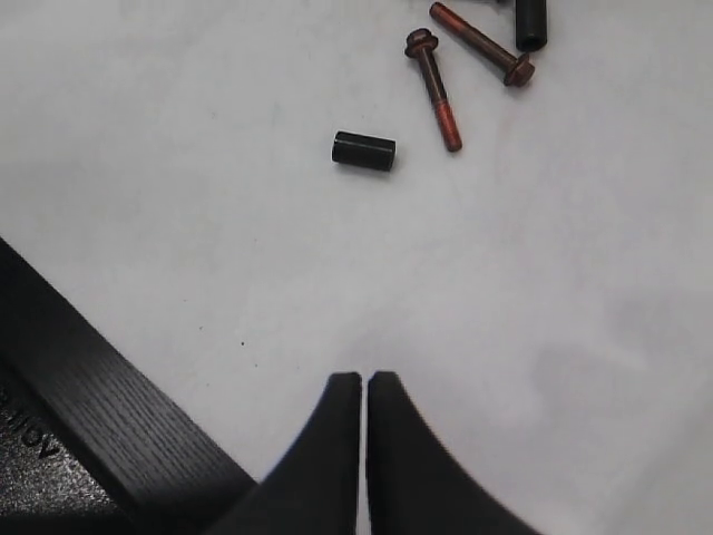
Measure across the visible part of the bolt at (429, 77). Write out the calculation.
Actual size: about 6.9 cm
Edges: (418, 29), (444, 144)
Size in the image = sqrt((444 - 418)^2 + (144 - 29)^2) = 118 px
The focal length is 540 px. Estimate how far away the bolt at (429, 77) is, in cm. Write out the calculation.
Depth = focal length * actual size / size in the image = 540 * 6.9 / 118 = 31.6 cm
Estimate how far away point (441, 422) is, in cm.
28.6
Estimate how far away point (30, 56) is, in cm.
34.8
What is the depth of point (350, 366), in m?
0.29
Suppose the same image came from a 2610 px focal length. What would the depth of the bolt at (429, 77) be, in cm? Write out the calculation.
Depth = focal length * actual size / size in the image = 2610 * 6.9 / 118 = 152.6 cm
